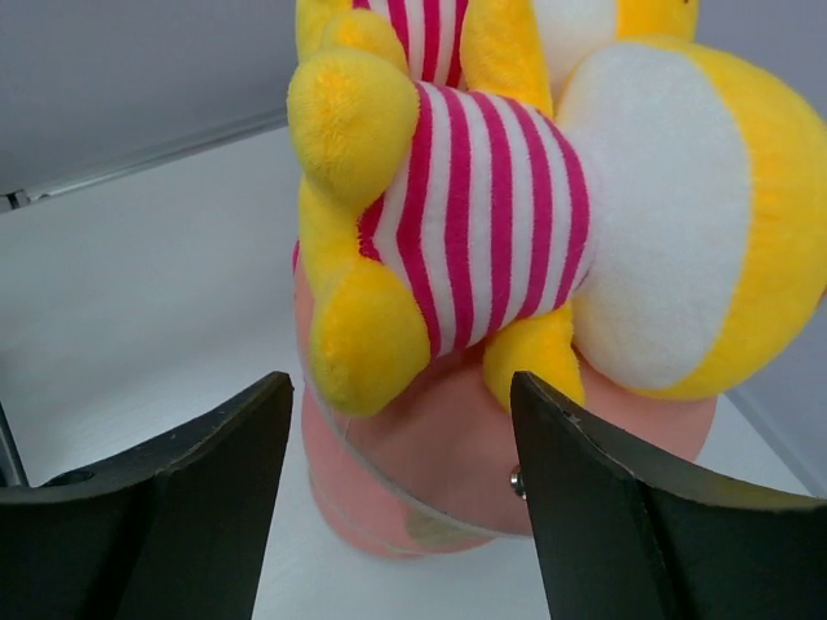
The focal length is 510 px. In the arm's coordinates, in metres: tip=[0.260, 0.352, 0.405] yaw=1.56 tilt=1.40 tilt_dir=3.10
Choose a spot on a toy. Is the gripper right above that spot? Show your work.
Toy: at (669, 255)
Where the gripper would land: (400, 382)
Error right in the picture ≈ 0.071 m
Error up in the picture ≈ 0.029 m
Picture right, in the arm's axes = (cos(yaw), sin(yaw)) = (cos(1.56), sin(1.56)) = (0.011, 1.000)
Picture up, in the arm's axes = (-sin(yaw), cos(yaw)) = (-1.000, 0.011)
Move = error right × picture right + error up × picture up = 0.071 × (0.011, 1.000) + 0.029 × (-1.000, 0.011) = (-0.028, 0.071) m
Goal = tip + move = (0.260, 0.352) + (-0.028, 0.071) = (0.232, 0.423) m
Distance to move = √((-0.028)² + 0.071²) = 0.076 m
Lined up (within 0.02 m)? 0.076 ≥ 0.02, so no
